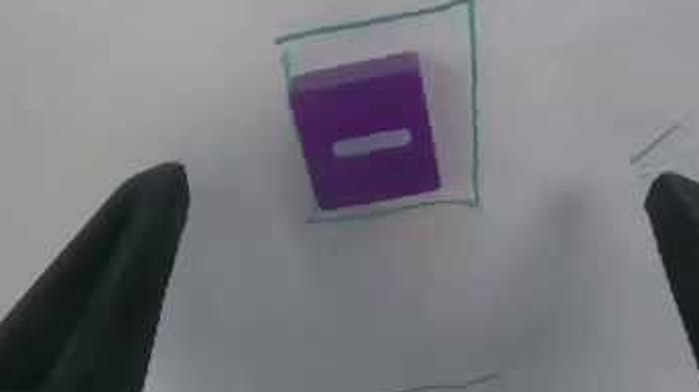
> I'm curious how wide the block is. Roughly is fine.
1 inch.
